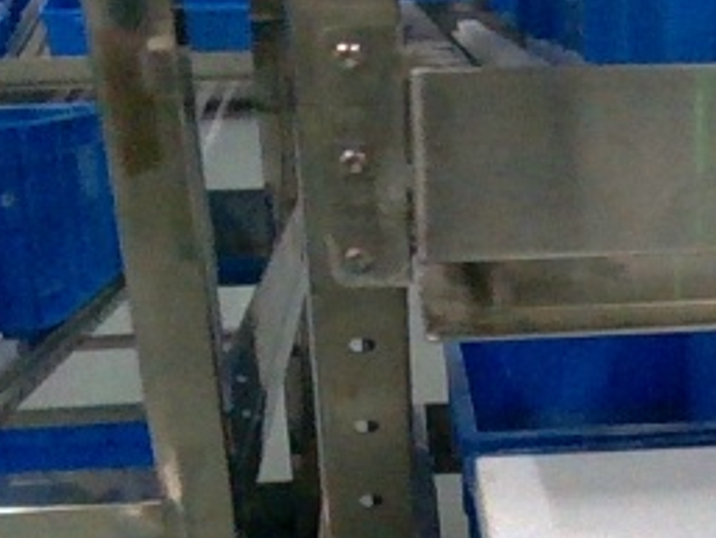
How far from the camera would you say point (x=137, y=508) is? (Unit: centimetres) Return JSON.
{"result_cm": 61.2}
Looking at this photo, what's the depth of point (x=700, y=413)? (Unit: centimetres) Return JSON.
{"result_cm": 135.6}
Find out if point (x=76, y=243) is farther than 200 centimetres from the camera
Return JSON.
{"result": false}
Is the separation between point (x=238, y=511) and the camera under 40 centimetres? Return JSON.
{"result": false}
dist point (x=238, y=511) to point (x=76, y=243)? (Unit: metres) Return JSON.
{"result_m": 0.456}
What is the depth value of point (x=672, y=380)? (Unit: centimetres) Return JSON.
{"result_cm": 140.6}
